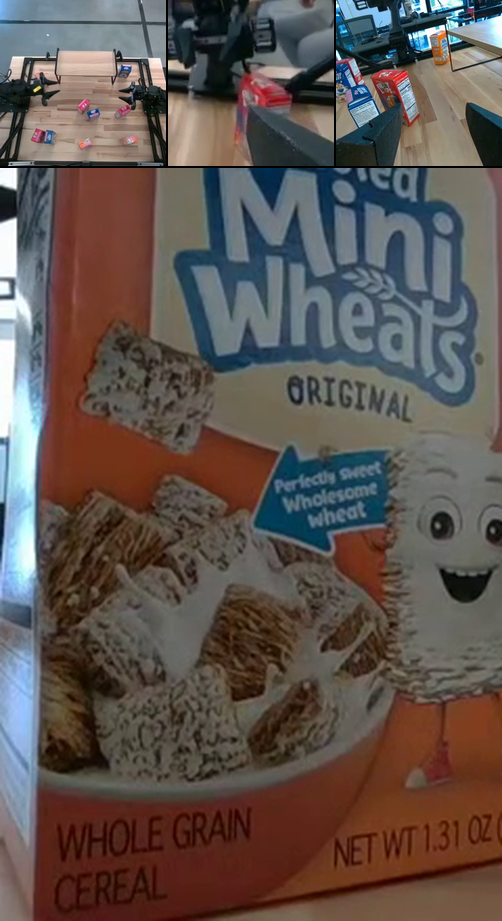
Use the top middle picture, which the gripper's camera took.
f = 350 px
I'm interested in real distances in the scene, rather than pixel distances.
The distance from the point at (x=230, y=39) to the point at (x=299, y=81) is 0.281 m.
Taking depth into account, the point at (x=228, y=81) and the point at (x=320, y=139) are 0.659 m apart.
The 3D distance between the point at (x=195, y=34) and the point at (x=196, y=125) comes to 0.177 m.
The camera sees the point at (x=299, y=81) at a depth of 0.748 m.
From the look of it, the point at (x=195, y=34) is 0.547 m from the camera.
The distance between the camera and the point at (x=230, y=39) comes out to 0.501 m.
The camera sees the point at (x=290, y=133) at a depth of 0.092 m.
